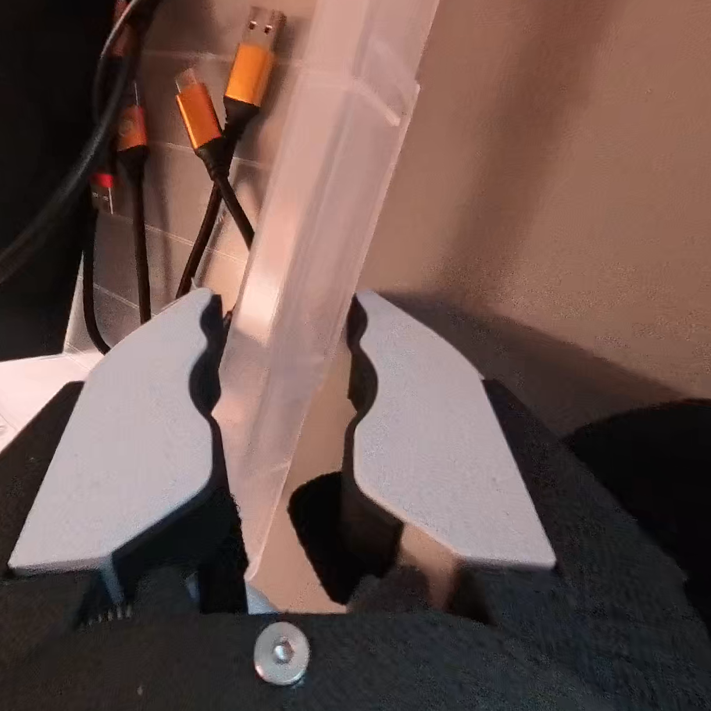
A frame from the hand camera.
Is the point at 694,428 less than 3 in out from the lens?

Nope

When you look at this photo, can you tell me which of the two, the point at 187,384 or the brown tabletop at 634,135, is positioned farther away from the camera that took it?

The brown tabletop at 634,135

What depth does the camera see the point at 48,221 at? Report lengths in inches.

5.6 in

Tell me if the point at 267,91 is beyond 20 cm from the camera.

Nope

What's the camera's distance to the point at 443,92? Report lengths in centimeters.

13.4 cm

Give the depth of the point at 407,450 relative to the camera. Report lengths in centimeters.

8.1 cm

